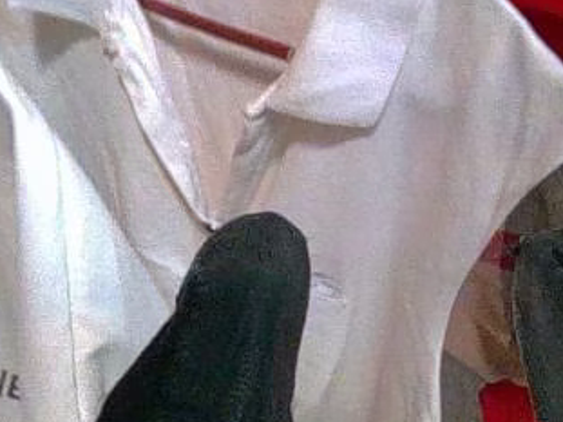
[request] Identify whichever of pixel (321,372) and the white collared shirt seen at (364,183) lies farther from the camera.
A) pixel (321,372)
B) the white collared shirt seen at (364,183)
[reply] A)
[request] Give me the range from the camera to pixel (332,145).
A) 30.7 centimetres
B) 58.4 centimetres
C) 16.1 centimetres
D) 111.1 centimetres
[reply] A)
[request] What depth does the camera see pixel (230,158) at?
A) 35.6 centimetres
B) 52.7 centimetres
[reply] A)
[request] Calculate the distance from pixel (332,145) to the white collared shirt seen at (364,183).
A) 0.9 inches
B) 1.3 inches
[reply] A)
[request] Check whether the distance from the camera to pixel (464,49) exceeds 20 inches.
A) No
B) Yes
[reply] A)
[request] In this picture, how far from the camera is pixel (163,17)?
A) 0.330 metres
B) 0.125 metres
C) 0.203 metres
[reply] A)
